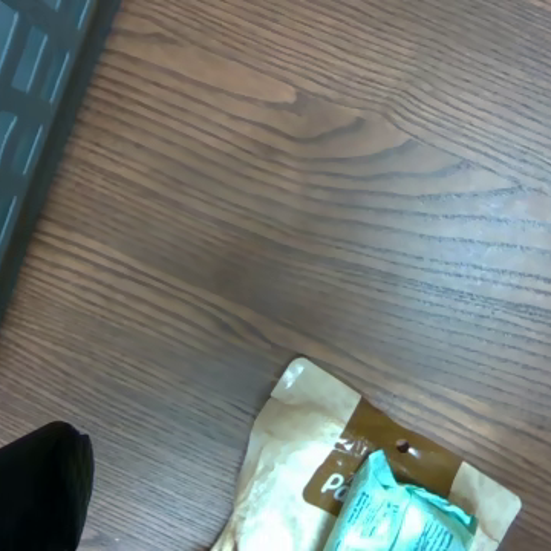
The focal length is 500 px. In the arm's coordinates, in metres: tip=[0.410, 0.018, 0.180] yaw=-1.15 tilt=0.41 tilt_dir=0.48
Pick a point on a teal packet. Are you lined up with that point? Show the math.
Teal packet: pixel (397, 518)
Spot straight below the gripper: (331, 322)
Gap right in the image ≈ 0.034 m
Gap up in the image ≈ -0.093 m
Image right, in the arm's axes = (cos(yaw), sin(yaw)) = (cos(-1.15), sin(-1.15)) = (0.408, -0.913)
Image up, in the arm's axes = (-sin(yaw), cos(yaw)) = (0.913, 0.408)
Move = gap right * image right + gap up * image up = 0.034 * (0.408, -0.913) + (-0.093) * (0.913, 0.408) = (-0.071, -0.069) m
Target = tip + move = (0.410, 0.018) + (-0.071, -0.069) = (0.339, -0.051) m
Length of the move = sqrt((-0.071)^2 + (-0.069)^2) = 0.099 m
Lined up (within 0.02 m)? 0.099 >= 0.02, so no
